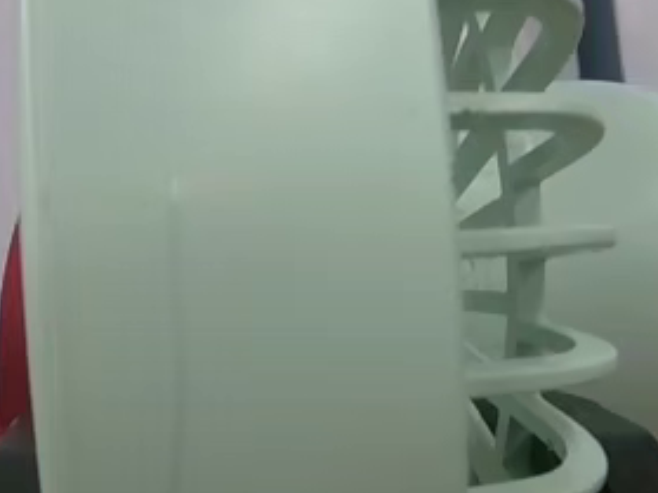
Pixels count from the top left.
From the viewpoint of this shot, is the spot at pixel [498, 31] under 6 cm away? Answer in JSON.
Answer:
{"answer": false}
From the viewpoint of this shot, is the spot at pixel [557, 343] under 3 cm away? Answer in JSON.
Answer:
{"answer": false}
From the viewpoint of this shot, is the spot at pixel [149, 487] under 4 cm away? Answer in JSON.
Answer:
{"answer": false}
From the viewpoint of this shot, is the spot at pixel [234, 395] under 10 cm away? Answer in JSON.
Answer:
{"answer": true}
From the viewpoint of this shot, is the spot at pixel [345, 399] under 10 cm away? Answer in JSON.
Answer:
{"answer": true}
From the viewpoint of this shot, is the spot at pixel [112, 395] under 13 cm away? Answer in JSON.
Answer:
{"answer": true}
